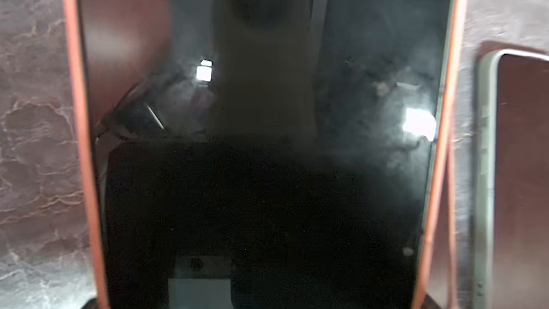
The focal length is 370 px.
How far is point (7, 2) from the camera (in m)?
0.146
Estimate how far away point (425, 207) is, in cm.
8.1
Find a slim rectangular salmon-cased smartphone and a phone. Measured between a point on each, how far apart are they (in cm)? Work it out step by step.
Slim rectangular salmon-cased smartphone: pixel (222, 298), depth ~ 8.5 cm
Phone: pixel (528, 243), depth ~ 22.3 cm
Offset across the image ~ 17.5 cm
Depth offset = 22.3 - 8.5 = 13.8 cm
Distance = sqrt(offset across the image**2 + depth offset**2) = sqrt(17.5**2 + 13.8**2) = 22.3 cm
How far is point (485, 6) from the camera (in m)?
0.231
